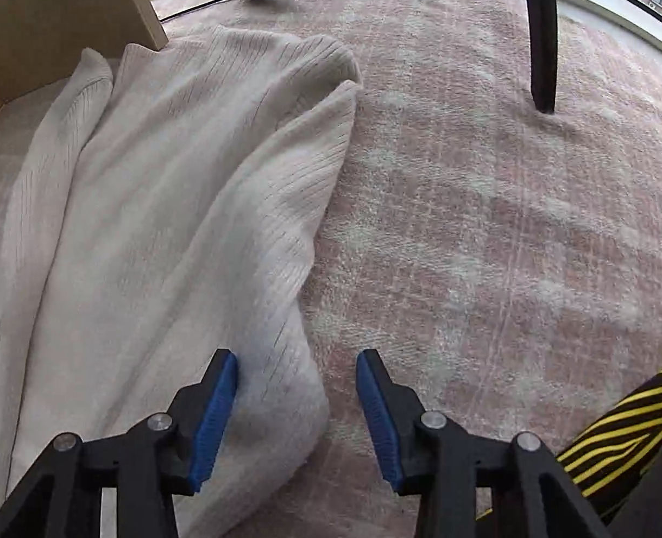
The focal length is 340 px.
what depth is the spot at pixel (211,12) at 23.0 cm
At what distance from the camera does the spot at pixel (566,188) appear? 12.4 cm
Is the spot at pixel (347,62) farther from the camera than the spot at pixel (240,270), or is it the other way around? the spot at pixel (347,62)
